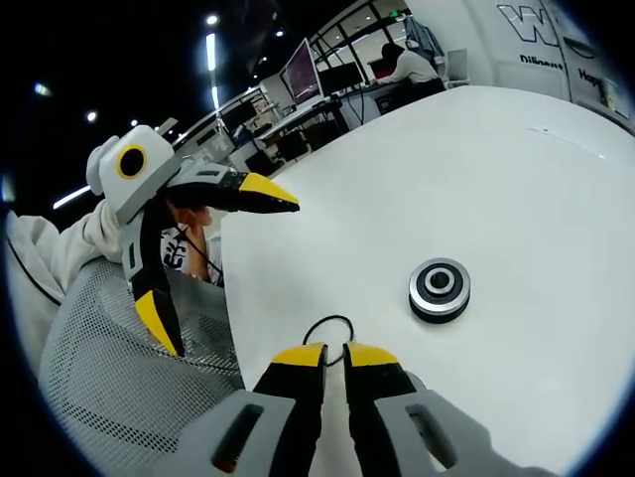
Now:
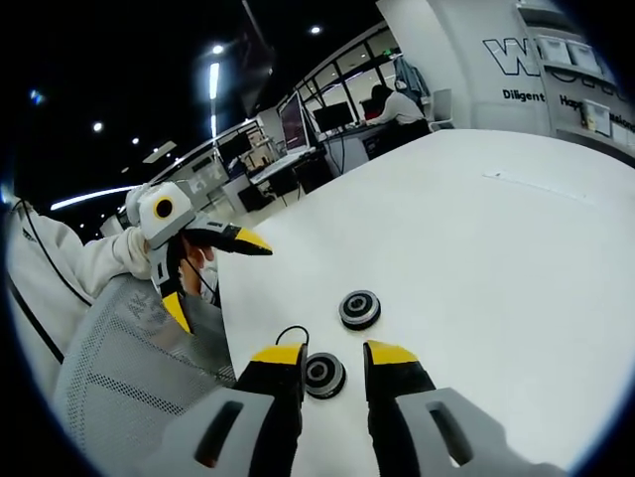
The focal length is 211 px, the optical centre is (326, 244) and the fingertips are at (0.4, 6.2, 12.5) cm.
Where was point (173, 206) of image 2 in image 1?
[145, 157]
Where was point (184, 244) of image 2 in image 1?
[169, 209]
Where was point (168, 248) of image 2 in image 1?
[143, 220]
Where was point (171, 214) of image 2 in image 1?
[142, 169]
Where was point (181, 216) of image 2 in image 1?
[158, 169]
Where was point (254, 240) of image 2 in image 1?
[269, 191]
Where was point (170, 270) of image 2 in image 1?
[145, 253]
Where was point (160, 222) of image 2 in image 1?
[128, 183]
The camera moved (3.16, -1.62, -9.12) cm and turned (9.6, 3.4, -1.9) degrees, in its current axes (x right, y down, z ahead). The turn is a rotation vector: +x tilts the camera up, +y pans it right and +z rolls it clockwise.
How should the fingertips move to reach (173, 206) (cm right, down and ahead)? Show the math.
In image 1: (145, 157)
Lens distortion: too large to triangulate
Depth ~ 20.3 cm
Right of the camera ~ -18.7 cm
Down from the camera ~ -4.7 cm
From the fingertips = (right, down, depth) - fingertips = (-18.7, -4.7, 20.3) - (0.4, 6.2, 12.5) = (-19.1, -10.9, 7.8) cm
Between the fingers? no
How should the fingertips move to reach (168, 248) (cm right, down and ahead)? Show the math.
In image 1: (143, 220)
Lens distortion: too large to triangulate
Depth ~ 20.6 cm
Right of the camera ~ -19.6 cm
Down from the camera ~ 0.5 cm
From the fingertips = (right, down, depth) - fingertips = (-19.6, 0.5, 20.6) - (0.4, 6.2, 12.5) = (-20.0, -5.7, 8.1) cm
Between the fingers? no
